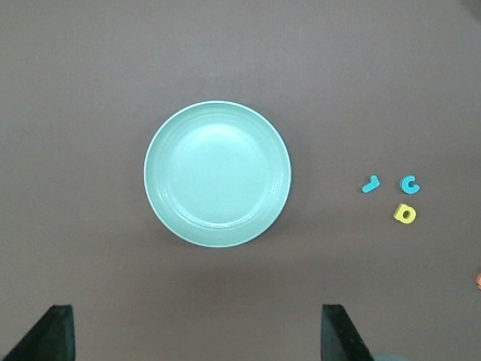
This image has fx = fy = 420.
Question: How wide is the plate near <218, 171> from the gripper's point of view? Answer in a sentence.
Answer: My estimate is 19.6cm.

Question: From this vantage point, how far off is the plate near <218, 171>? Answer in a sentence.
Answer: I'd estimate 58.1cm.

